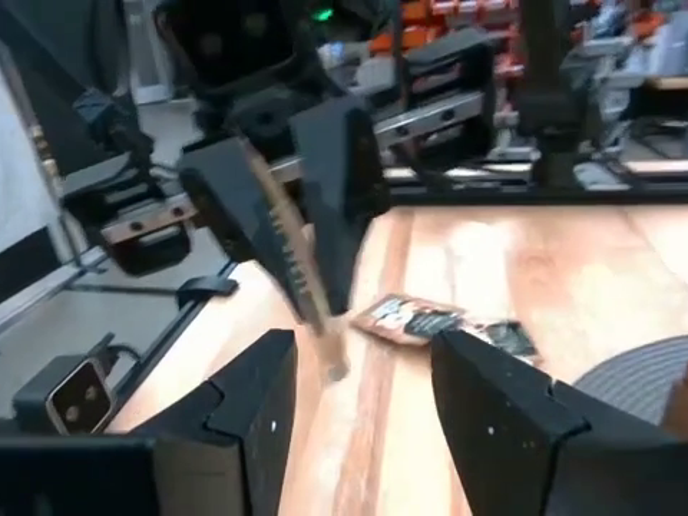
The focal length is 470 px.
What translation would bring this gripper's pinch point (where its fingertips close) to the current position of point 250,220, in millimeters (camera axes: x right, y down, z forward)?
(-38, -33, 57)

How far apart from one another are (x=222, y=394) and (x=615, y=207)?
0.621 meters

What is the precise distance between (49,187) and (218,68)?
8.129ft

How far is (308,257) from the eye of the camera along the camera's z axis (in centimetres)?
15.5

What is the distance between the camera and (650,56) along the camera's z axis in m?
1.898

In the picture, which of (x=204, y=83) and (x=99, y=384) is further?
(x=99, y=384)

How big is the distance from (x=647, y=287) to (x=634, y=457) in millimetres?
431

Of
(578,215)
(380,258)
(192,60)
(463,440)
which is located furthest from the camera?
(578,215)

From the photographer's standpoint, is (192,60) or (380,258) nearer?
(192,60)

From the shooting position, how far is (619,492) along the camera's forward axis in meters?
0.051

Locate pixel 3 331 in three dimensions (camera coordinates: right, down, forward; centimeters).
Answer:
(-145.5, 31.5, 188.2)

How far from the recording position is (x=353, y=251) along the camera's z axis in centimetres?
17.3

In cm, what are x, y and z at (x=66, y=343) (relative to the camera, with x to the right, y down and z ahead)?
(-111.0, 34.1, 178.2)

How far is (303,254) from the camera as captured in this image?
0.510 ft

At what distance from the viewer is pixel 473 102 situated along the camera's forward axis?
7.50 inches

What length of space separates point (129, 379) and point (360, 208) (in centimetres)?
25.4

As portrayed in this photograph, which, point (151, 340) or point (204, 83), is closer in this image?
point (204, 83)

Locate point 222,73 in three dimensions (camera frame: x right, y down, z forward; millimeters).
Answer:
(-49, -74, 184)

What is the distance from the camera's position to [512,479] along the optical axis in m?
0.072

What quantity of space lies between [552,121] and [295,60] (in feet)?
1.494

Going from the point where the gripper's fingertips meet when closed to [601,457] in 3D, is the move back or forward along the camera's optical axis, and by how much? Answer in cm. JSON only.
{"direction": "back", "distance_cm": 5.6}

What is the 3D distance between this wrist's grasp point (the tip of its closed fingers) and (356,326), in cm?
28.3

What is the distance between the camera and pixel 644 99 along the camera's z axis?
2.024 m

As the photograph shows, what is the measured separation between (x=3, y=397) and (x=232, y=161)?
71.66 inches

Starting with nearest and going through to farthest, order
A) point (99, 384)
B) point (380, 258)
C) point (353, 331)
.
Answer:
1. point (99, 384)
2. point (353, 331)
3. point (380, 258)

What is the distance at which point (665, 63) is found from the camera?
1869mm

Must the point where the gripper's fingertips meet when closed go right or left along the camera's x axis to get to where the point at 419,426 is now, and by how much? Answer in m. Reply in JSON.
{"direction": "right", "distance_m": 0.042}
